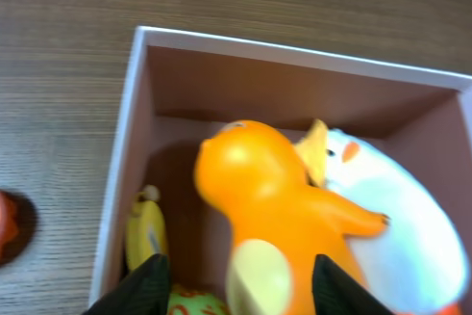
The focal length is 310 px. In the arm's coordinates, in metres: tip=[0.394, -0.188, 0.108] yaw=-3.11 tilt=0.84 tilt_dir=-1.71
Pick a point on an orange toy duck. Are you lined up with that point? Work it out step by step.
Orange toy duck: at (292, 219)
Spot straight below the gripper: (207, 274)
Gap right in the image ≈ 0.036 m
Gap up in the image ≈ 0.026 m
Image right, in the arm's axes = (cos(yaw), sin(yaw)) = (cos(-3.11), sin(-3.11)) = (-1.000, -0.032)
Image up, in the arm's axes = (-sin(yaw), cos(yaw)) = (0.032, -1.000)
Move = gap right * image right + gap up * image up = 0.036 * (-1.000, -0.032) + 0.026 * (0.032, -1.000) = (-0.035, -0.027) m
New position = tip + move = (0.394, -0.188) + (-0.035, -0.027) = (0.359, -0.215) m
Distance to move = sqrt((-0.035)^2 + (-0.027)^2) = 0.044 m
Lined up (within 0.02 m)? 0.044 >= 0.02, so no
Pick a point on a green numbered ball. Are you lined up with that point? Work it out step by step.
Green numbered ball: at (198, 312)
Spot straight below the gripper: (207, 274)
Gap right in the image ≈ -0.008 m
Gap up in the image ≈ -0.018 m
Image right, in the arm's axes = (cos(yaw), sin(yaw)) = (cos(-3.11), sin(-3.11)) = (-1.000, -0.032)
Image up, in the arm's axes = (-sin(yaw), cos(yaw)) = (0.032, -1.000)
Move = gap right * image right + gap up * image up = -0.008 * (-1.000, -0.032) + (-0.018) * (0.032, -1.000) = (0.007, 0.018) m
New position = tip + move = (0.394, -0.188) + (0.007, 0.018) = (0.401, -0.170) m
Distance to move = sqrt(0.007^2 + 0.018^2) = 0.019 m
Lined up (within 0.02 m)? 0.019 < 0.02, so yes
